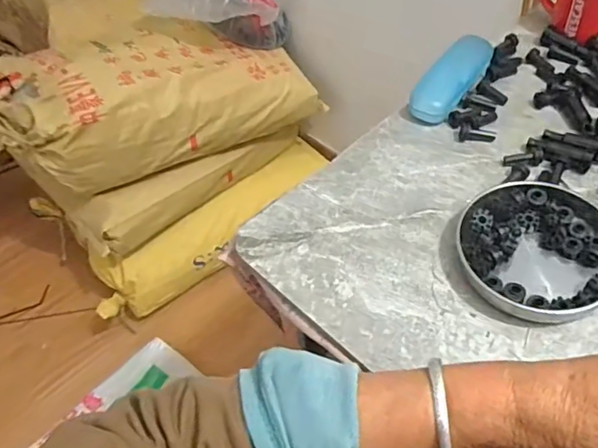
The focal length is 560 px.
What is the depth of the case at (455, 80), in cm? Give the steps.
Endpoints: (485, 39), (414, 120)
Physical size ~ 12.4 cm
Size in the image = sqrt((485 - 414)**2 + (120 - 39)**2) = 108 px
Depth = focal length * physical size / size in the image = 560 * 12.4 / 108 = 64.3 cm
